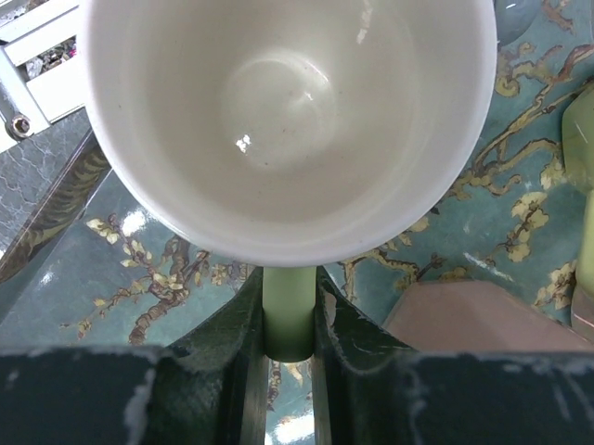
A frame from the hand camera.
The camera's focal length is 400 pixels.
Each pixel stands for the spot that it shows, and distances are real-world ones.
How far do you reckon the spot at (77,251) is from the spot at (324,115)? Roughly is fine. -> 137mm.
How far is the spot at (32,95) from where the picture was taken? Roughly is fine. -> 195mm.
Who's closer to the camera, the spot at (50,60) or the spot at (216,53)? -> The spot at (216,53).
Is the spot at (324,115) or is the spot at (349,290) the farther one from the camera? -> The spot at (349,290).
From this vantage point, how far off is the spot at (77,251)? Roughly is fine. -> 190mm.
What's the distance from my viewpoint to the spot at (498,169)? Roughly is fine. -> 187mm.
